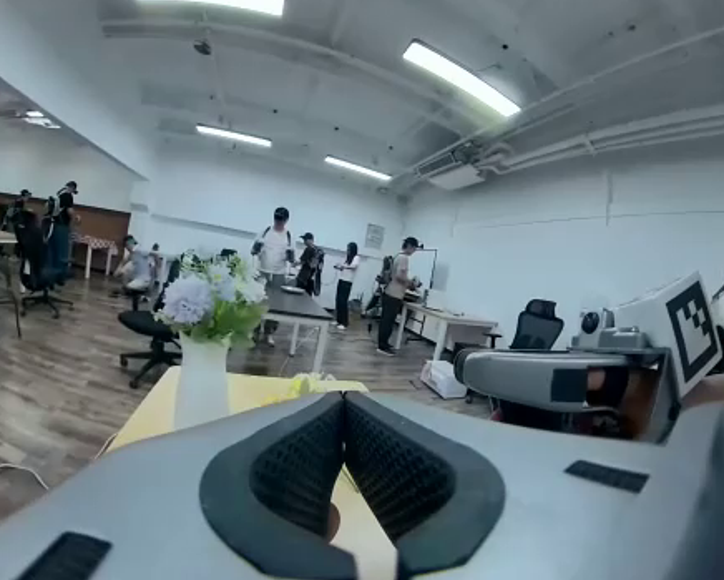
<question>Locate the vase with one point. Write 'None' for anything that's not in the picture.</question>
<answer>(203,376)</answer>
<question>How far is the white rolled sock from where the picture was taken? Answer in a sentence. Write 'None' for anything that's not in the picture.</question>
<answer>None</answer>
<question>What's the camera's distance to pixel (334,140)? Tell me briefly.</question>
<answer>4.63 m or so.</answer>
<question>Report the depth value at pixel (366,83). Tell me briefly.</question>
<answer>About 2.80 m from the camera.</answer>
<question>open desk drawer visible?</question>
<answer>No.</answer>
